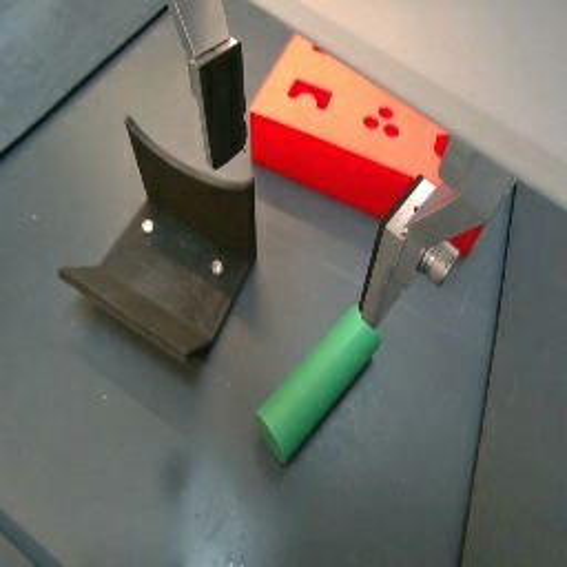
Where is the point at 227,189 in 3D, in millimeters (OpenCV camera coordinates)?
(-39, -55, 272)

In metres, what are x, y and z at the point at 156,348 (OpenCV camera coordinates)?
(-0.098, 0.040, 0.279)

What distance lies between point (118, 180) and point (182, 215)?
0.088 meters

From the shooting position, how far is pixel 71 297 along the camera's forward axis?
29.7cm

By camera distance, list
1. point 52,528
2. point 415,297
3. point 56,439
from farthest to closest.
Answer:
point 415,297 > point 56,439 > point 52,528

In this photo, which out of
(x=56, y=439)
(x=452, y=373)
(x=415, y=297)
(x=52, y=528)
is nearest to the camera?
(x=52, y=528)

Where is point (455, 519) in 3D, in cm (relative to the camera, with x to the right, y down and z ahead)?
(12.1, 12.1, 23.3)

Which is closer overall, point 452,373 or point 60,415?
point 60,415

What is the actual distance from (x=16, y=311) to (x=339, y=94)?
330 millimetres

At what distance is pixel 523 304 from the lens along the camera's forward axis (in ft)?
0.923

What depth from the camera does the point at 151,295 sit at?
0.960 ft

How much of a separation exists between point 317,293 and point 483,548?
17.5 cm

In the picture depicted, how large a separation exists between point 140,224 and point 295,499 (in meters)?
0.226

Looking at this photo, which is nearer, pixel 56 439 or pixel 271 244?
pixel 56 439

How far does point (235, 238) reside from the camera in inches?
11.99

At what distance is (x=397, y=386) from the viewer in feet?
0.890

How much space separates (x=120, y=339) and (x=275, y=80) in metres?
0.239

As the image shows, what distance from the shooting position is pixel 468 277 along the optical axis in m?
0.316

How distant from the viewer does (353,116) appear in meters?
0.331

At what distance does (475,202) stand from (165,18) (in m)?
0.530

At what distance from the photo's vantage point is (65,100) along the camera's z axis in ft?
1.341

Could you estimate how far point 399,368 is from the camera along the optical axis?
278mm

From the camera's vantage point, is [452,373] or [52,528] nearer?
[52,528]
